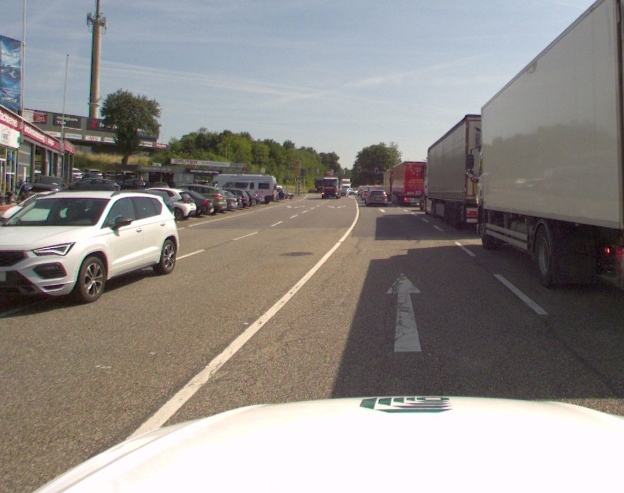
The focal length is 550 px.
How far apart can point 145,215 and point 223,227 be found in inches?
564

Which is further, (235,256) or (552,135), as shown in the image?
(235,256)

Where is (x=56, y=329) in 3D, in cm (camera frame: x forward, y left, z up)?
(683, 277, -88)

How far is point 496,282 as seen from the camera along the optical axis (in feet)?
28.6

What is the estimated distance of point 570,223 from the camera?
783cm

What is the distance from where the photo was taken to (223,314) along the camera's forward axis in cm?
712

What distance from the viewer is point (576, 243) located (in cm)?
770

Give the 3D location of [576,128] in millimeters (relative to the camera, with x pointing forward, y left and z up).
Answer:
(6304, -3336, 1439)

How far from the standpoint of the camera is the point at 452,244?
15.0 meters

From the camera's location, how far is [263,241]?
1719cm

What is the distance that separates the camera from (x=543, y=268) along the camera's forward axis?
8.57 metres

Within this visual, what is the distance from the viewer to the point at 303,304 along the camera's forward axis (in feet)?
24.9

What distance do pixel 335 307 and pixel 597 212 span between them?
3.42 meters

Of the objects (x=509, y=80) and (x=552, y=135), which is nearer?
(x=552, y=135)

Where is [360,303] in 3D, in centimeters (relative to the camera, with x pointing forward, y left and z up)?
(755, -74, -75)

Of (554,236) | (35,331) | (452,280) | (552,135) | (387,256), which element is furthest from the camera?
(387,256)

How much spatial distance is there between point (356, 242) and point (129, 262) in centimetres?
761

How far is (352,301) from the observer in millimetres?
7696

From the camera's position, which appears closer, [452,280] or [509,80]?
[452,280]

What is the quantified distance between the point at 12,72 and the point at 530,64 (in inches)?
1224

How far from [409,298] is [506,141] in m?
4.51

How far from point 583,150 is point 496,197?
555 centimetres

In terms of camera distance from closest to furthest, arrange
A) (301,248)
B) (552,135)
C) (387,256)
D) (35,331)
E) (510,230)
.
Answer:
(35,331), (552,135), (510,230), (387,256), (301,248)
